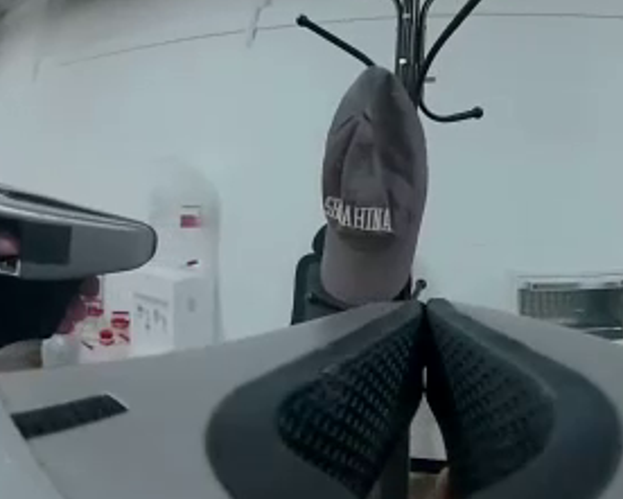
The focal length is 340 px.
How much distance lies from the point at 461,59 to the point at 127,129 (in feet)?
7.096

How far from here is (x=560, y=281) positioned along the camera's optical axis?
826 millimetres

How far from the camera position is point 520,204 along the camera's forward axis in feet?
4.137

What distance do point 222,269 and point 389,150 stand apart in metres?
1.655

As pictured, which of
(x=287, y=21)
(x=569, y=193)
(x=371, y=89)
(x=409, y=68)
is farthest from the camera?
(x=287, y=21)

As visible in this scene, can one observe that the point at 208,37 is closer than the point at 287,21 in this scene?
No

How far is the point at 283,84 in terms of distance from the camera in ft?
5.594

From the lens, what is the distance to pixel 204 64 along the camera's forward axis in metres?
1.934

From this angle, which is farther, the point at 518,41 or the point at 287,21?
the point at 287,21

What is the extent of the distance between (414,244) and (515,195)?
1115 millimetres

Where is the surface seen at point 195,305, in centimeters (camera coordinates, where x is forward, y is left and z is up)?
(183.0, 57.7, -29.1)

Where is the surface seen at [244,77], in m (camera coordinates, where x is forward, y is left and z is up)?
(1.805, 0.420, 0.924)

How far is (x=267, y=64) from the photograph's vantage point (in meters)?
1.742

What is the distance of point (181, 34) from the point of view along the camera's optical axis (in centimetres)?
201.9

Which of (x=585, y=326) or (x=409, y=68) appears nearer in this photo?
(x=409, y=68)

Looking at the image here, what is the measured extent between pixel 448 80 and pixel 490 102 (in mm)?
234

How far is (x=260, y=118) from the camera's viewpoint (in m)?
1.769

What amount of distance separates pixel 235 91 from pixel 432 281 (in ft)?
4.752

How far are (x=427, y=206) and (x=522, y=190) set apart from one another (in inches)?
16.75

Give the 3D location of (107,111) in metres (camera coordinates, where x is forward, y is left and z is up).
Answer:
(2.330, 1.534, 0.867)

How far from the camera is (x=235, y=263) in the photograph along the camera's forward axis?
1.885 metres

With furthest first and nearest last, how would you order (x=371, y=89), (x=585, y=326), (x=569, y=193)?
1. (x=569, y=193)
2. (x=585, y=326)
3. (x=371, y=89)

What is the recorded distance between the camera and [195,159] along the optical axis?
1.965 metres
